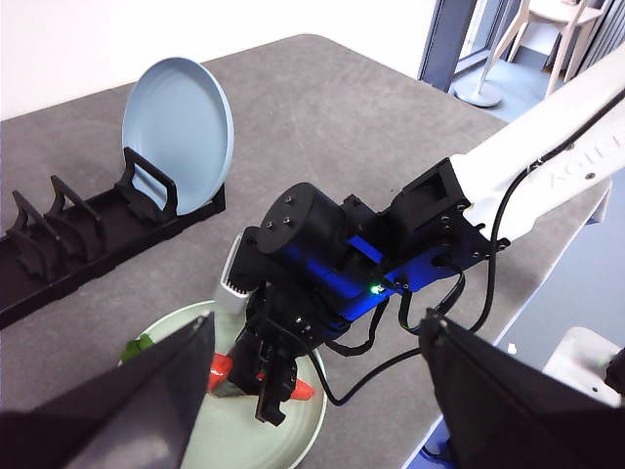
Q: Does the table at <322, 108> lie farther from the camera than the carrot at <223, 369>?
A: yep
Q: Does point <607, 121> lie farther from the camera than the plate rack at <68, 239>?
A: nope
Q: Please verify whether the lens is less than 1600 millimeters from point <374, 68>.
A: yep
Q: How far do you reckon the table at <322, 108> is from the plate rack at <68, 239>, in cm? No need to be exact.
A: roughly 53 centimeters
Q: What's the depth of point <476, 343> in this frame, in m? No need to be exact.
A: roughly 0.11 meters
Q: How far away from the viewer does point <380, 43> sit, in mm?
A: roughly 1480 millimeters
